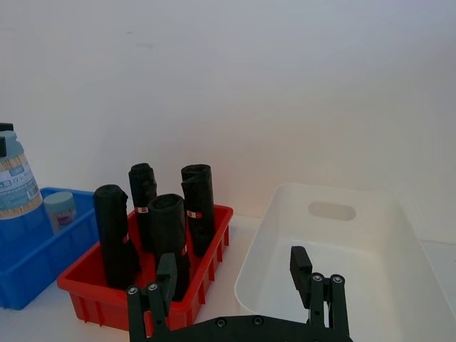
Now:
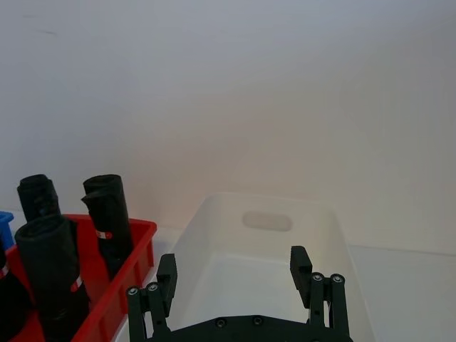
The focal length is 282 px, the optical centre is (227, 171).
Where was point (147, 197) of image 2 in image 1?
[218, 186]
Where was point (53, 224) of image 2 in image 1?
[171, 200]
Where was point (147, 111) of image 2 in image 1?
[224, 111]
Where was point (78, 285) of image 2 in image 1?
[185, 251]
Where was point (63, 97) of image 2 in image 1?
[153, 99]
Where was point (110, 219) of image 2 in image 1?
[201, 202]
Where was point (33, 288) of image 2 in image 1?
[156, 250]
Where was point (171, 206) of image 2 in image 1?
[239, 196]
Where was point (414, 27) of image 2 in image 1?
out of view
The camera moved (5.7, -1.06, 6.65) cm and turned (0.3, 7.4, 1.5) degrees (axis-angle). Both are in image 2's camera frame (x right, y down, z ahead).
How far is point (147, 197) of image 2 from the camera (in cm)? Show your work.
In image 1: (218, 186)
Lens distortion: small
Corrected for the turn = (218, 186) rotated by (-0.3, -7.4, -1.5) degrees = (182, 188)
Parallax in x = 182 − 147 = 35 px
Pixels from centre = 182 − 227 = -45 px
Depth = (focal length × move right − pixels from centre × move ahead) ÷ parallax = (282 × 5.7 − (-45) × 6.65) ÷ 35 = (1607.4 − (-299.25)) ÷ 35 = 1906.65 ÷ 35 = 54.5 cm
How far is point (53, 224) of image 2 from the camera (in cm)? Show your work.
In image 1: (171, 200)
Lens distortion: small
Corrected for the turn = (171, 200) rotated by (-0.3, -7.4, -1.5) degrees = (133, 205)
Parallax in x = 133 − 53 = 80 px
Pixels from centre = 133 − 227 = -94 px
Depth = (focal length × move right − pixels from centre × move ahead) ÷ parallax = (282 × 5.7 − (-94) × 6.65) ÷ 80 = (1607.4 − (-625.1)) ÷ 80 = 2232.5 ÷ 80 = 27.9 cm
